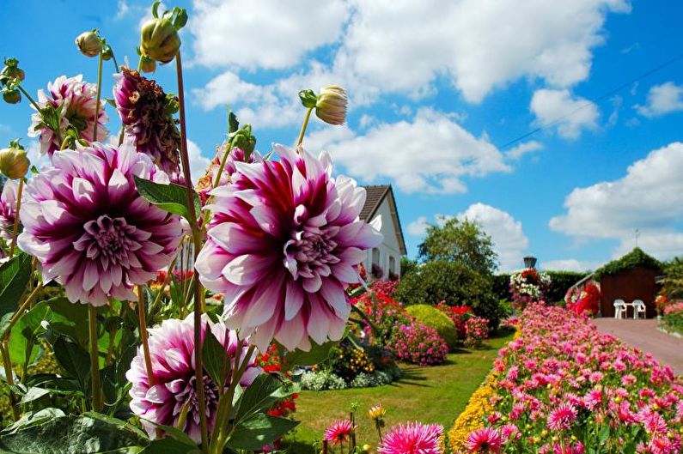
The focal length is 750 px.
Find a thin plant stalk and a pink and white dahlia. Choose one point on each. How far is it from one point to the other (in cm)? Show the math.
Thin plant stalk: pixel (196, 252), depth ≈ 79.7 cm
Pink and white dahlia: pixel (286, 248), depth ≈ 77.2 cm
Gap across the image ≈ 9.8 cm
Depth gap = 79.7 - 77.2 = 2.5 cm
Straight-line distance = √(gap across the image² + depth gap²) = √(9.8² + 2.5²) = 10.1 cm
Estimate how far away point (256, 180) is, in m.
0.77
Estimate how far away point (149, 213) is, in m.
0.81
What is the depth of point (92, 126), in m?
0.96
